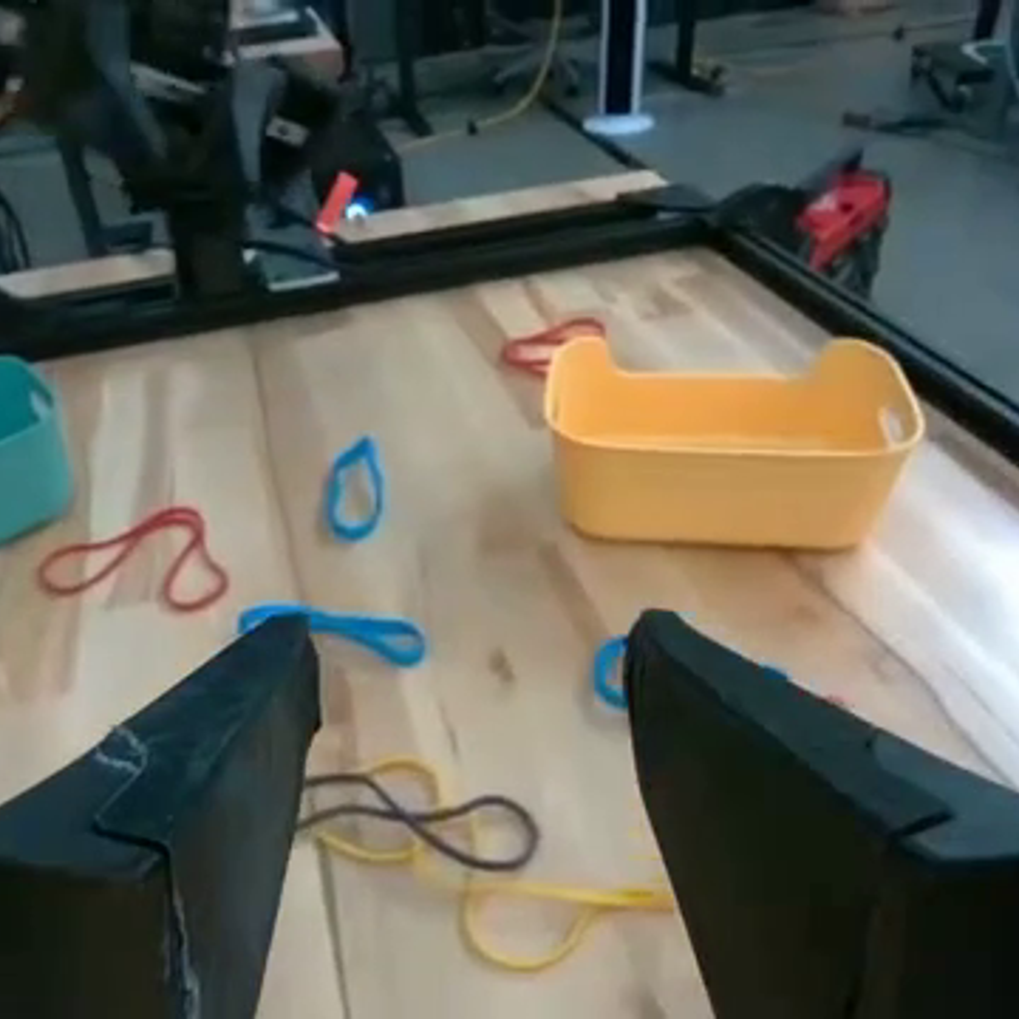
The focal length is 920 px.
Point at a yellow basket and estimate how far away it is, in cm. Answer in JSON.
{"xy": [700, 457], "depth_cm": 37.5}
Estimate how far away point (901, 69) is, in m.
4.188
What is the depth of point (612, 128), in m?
3.790
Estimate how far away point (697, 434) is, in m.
0.474
